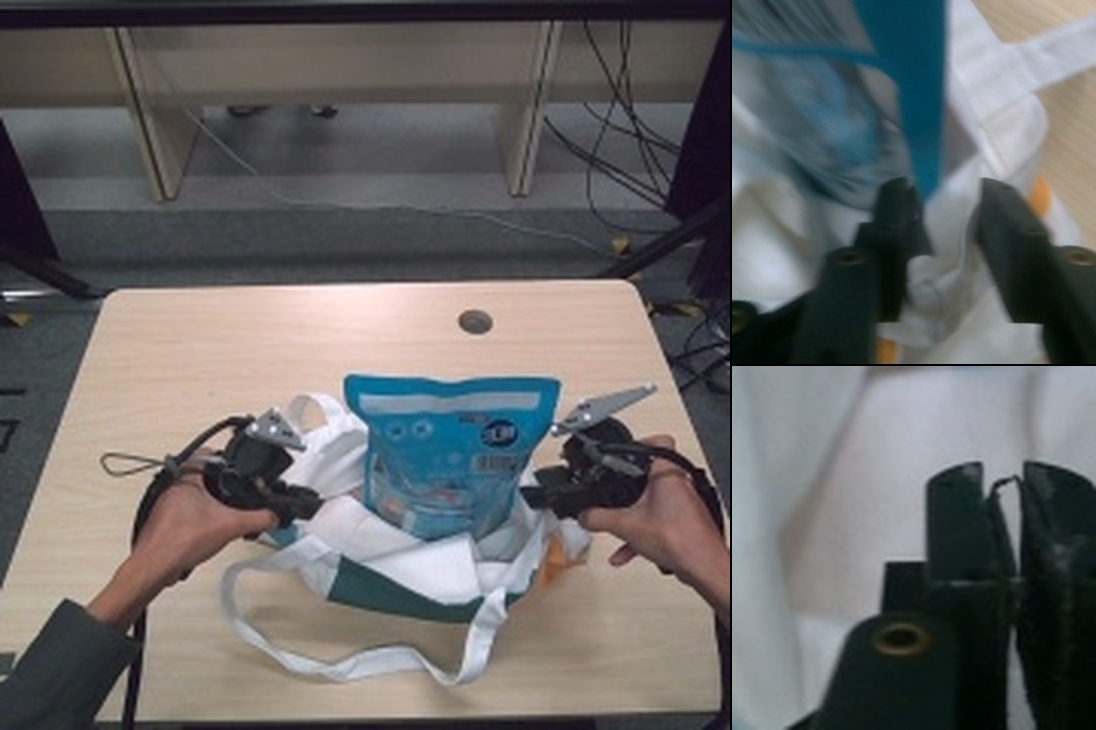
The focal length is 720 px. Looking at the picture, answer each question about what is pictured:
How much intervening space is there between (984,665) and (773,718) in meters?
0.103

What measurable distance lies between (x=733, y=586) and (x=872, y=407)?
6.6 centimetres

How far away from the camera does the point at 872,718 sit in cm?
6.2

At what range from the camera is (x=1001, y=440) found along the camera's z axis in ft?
0.669

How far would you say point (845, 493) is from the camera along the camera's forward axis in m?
0.202

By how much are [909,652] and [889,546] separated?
0.131 m

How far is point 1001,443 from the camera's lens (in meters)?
0.204

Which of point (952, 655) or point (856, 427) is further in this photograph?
point (856, 427)

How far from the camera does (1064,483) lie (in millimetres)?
102

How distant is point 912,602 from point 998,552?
0.47 inches

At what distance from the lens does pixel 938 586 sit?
0.080m

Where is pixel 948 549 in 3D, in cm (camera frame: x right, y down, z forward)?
(0.4, 0.0, 8.7)

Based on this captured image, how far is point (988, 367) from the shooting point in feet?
0.668

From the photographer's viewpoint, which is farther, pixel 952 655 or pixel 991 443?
pixel 991 443

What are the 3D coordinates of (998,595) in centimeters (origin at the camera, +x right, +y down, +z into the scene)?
(0.9, 0.5, 8.1)

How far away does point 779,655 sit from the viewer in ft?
0.571

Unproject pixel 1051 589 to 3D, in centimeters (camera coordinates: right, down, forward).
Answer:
(1.6, 0.5, 8.3)

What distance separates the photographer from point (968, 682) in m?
0.081
